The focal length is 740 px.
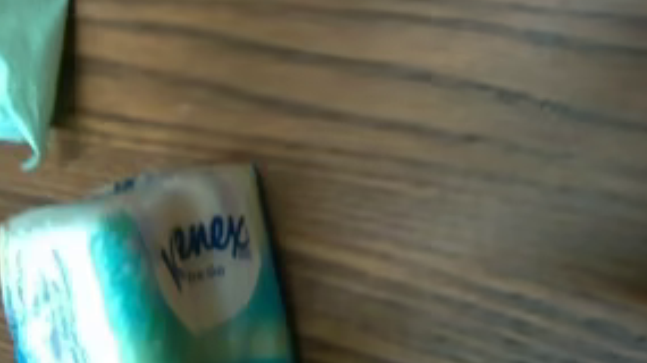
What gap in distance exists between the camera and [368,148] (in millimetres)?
134

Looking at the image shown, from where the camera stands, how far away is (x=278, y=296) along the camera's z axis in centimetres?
14.4

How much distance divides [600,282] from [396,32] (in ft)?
0.175

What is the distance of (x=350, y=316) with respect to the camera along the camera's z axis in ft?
0.461

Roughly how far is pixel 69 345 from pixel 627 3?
99 millimetres

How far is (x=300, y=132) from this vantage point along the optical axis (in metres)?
0.139

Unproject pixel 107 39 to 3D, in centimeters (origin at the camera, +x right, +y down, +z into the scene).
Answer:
(-4.6, -3.0, 15.6)

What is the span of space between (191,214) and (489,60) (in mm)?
55

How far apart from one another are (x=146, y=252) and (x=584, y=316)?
0.235 ft

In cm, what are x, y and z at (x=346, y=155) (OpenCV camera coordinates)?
(0.4, -0.5, 13.6)

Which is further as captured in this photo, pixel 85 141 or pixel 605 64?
pixel 85 141

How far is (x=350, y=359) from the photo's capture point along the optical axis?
14.2cm

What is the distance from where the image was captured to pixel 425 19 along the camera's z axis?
0.126 metres

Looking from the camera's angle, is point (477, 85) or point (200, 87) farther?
point (200, 87)

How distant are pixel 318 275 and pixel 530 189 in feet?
0.142

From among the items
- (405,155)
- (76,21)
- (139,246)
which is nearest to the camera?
(139,246)

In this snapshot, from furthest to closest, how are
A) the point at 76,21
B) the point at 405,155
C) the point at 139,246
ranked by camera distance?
1. the point at 76,21
2. the point at 405,155
3. the point at 139,246

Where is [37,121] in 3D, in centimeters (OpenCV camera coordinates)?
(-5.9, -1.2, 14.9)

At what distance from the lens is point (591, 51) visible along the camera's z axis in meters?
0.116

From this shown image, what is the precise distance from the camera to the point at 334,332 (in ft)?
0.468

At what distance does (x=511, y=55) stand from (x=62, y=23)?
93 mm

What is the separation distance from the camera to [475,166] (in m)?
0.126

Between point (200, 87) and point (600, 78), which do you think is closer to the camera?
point (600, 78)
